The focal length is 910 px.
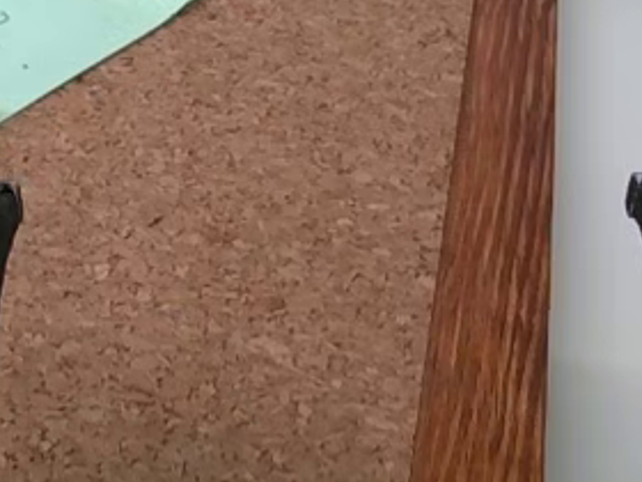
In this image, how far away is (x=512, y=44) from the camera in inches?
7.53

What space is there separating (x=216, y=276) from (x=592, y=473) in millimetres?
66

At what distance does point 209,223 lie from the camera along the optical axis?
0.513 ft

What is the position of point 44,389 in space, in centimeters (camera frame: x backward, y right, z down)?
(-13.4, -4.1, 2.2)

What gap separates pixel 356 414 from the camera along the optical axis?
13.7 centimetres

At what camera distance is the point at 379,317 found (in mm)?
148

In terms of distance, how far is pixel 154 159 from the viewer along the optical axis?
165mm

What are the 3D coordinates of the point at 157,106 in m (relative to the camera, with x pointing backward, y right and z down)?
(-0.174, -0.032, -0.026)

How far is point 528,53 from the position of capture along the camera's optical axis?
190 millimetres

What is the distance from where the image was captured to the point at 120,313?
144 mm

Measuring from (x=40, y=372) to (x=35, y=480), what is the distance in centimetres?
1.7

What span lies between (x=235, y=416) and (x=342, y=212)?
44mm

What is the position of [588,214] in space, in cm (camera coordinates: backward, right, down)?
(-18.3, 5.2, -0.6)

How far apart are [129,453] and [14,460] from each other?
16 millimetres

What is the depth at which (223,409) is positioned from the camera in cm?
13.5

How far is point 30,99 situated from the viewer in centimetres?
17.1

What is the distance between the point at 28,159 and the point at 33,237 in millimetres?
19

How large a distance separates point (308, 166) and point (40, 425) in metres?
0.066
